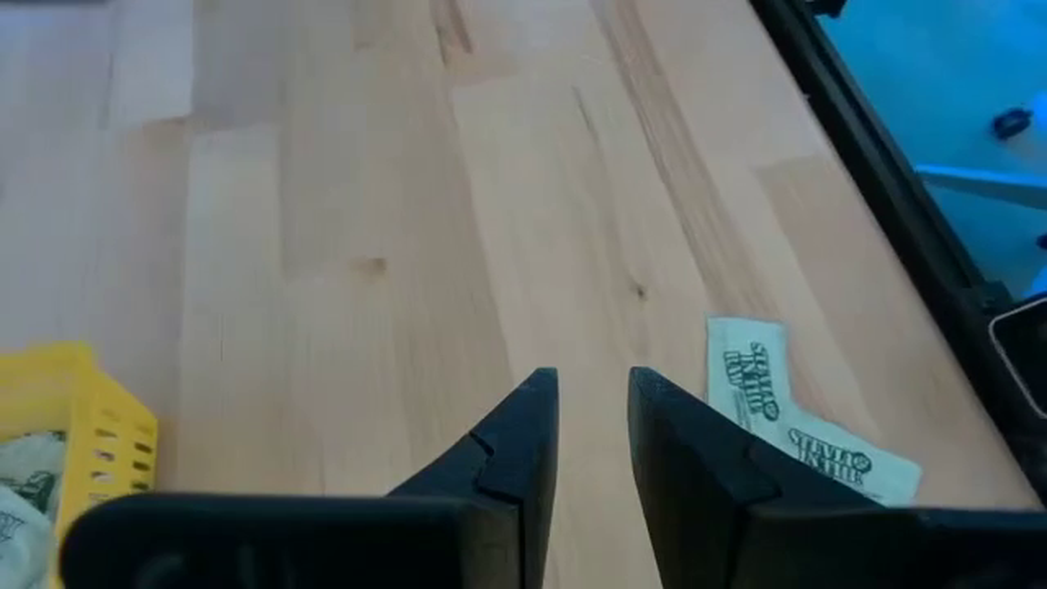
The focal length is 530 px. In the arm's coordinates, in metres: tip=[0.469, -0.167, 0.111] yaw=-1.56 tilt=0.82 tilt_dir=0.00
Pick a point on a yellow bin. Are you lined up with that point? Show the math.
Yellow bin: at (59, 395)
Where the gripper would land if lowered straight down: (554, 477)
Error right in the image ≈ -0.179 m
Error up in the image ≈ 0.023 m
Image right, in the arm's axes = (cos(yaw), sin(yaw)) = (cos(-1.56), sin(-1.56)) = (0.011, -1.000)
Image up, in the arm's axes = (-sin(yaw), cos(yaw)) = (1.000, 0.011)
Move = error right × image right + error up × image up = -0.179 × (0.011, -1.000) + 0.023 × (1.000, 0.011) = (0.021, 0.179) m
Target = tip + move = (0.469, -0.167) + (0.021, 0.179) = (0.490, 0.012) m
Length of the move = √(0.021² + 0.179²) = 0.180 m
Lined up (within 0.02 m)? 0.180 ≥ 0.02, so no
